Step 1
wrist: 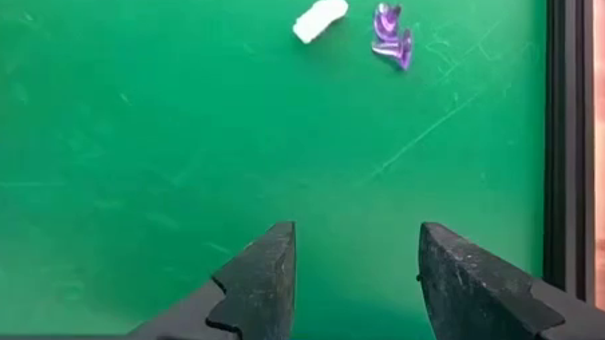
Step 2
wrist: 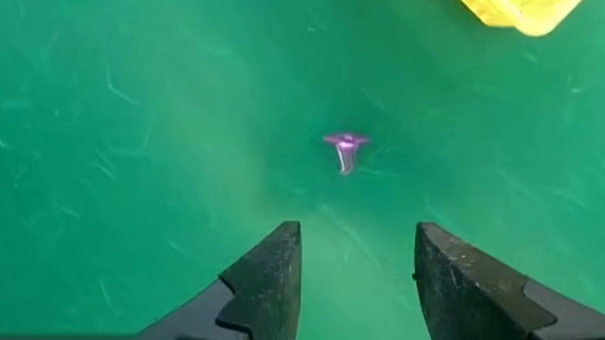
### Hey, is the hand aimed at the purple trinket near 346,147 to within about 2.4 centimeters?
yes

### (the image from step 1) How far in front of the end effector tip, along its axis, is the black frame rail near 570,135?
15.0 centimeters

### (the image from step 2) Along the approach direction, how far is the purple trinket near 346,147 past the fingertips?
12.6 centimeters

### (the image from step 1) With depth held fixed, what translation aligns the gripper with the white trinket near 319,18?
left 1.6 centimeters; up 5.1 centimeters

